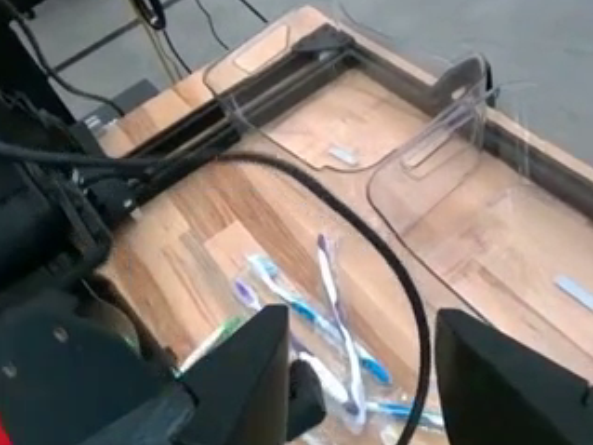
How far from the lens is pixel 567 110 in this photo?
1.767 metres

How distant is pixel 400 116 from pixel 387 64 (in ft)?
0.247

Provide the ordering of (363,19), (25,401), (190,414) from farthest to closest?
(363,19), (25,401), (190,414)

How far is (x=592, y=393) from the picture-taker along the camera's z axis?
0.234 ft

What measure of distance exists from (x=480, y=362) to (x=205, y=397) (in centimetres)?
3.9

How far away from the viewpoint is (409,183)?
1.917 feet

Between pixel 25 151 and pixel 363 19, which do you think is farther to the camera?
pixel 363 19

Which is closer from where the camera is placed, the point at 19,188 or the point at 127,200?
the point at 19,188

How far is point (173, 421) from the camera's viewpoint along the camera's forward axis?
0.064 m

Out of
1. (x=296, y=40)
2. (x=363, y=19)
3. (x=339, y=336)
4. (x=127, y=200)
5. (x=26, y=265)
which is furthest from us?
(x=363, y=19)

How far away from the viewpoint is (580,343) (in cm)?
43.5

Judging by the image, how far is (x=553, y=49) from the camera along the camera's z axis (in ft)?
6.439

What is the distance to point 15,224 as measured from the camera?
295 mm

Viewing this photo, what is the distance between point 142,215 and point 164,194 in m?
0.034

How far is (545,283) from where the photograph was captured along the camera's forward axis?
0.473 m

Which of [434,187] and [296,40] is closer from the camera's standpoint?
[434,187]

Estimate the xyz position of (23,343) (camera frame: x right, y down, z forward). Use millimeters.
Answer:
(-111, 49, 245)

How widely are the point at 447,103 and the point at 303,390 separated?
38.9cm

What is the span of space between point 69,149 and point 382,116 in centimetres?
33.1

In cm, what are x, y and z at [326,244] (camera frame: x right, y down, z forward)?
(2.8, 2.1, 56.3)

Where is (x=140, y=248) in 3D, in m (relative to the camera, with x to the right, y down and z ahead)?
(-0.164, 0.027, 0.638)

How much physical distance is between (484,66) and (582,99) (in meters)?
1.366

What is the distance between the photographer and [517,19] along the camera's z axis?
6.943 feet
